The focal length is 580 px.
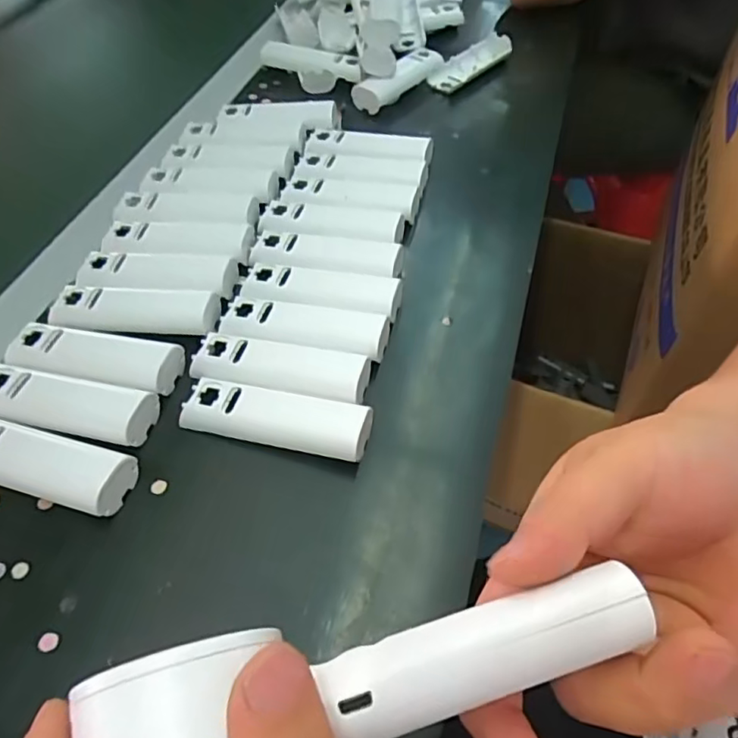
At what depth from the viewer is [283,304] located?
371mm

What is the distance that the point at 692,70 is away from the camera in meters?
0.833

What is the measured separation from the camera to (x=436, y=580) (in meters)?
0.271

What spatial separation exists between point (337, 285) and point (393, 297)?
3.9cm

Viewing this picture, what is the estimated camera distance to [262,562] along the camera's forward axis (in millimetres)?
283

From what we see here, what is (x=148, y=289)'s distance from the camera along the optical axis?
1.252 ft

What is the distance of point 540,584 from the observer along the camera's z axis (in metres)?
0.165

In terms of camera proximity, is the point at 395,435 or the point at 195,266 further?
the point at 195,266

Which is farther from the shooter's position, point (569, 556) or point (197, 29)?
point (197, 29)

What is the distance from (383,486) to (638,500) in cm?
14.7

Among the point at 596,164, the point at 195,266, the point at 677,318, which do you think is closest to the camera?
the point at 195,266

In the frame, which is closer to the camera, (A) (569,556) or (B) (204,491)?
(A) (569,556)

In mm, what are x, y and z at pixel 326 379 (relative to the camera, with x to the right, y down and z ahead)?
(-24, 6, 332)

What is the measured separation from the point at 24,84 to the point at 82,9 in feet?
0.495

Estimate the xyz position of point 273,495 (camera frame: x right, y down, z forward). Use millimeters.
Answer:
(-50, 67, 305)

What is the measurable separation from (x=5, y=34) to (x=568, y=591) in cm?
98.9

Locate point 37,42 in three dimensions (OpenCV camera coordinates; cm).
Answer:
(-45.9, -45.2, 82.0)

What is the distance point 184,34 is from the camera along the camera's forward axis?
0.840m

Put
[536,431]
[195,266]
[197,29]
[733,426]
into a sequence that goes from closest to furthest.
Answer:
[733,426] < [195,266] < [536,431] < [197,29]

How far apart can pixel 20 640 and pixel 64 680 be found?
0.102ft

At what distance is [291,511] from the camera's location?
0.300 meters

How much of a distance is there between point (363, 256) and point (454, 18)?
0.405 m

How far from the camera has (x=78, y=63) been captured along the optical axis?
0.856 metres
